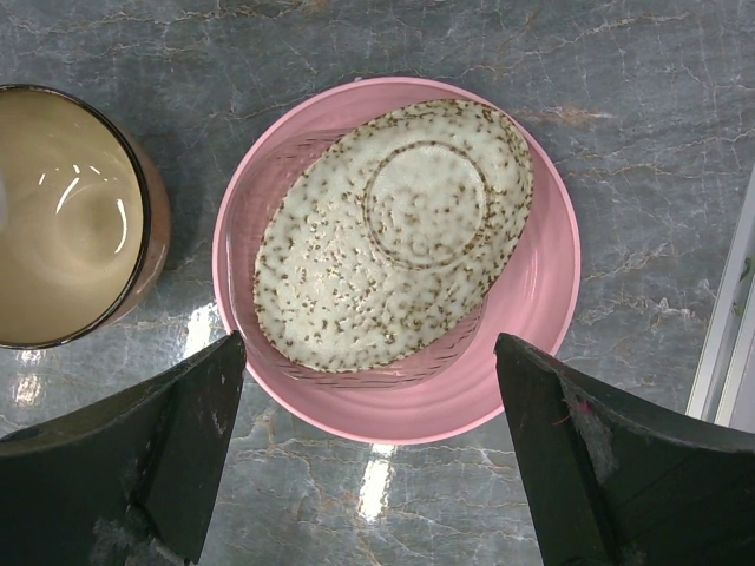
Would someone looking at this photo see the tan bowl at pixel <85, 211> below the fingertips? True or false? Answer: false
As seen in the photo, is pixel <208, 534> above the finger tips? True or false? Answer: false
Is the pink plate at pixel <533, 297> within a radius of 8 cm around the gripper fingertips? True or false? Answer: false
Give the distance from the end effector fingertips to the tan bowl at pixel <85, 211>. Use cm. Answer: 22.2 cm
